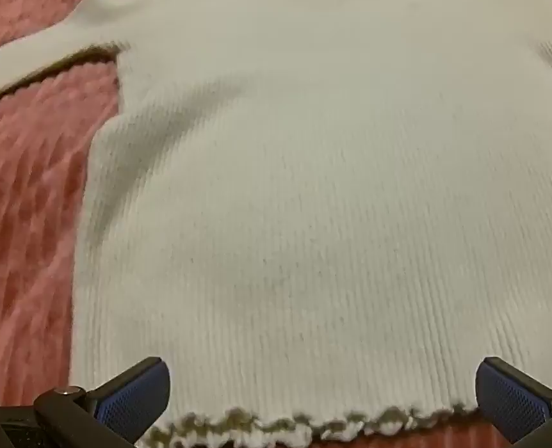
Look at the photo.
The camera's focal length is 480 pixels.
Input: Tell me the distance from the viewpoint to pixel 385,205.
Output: 10 inches.
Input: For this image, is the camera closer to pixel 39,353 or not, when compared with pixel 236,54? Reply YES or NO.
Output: YES.
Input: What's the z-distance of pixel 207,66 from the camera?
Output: 13 inches.
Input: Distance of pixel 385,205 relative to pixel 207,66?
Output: 7 inches.
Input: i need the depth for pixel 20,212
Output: 11 inches.
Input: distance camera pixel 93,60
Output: 15 inches.
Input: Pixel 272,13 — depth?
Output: 15 inches.
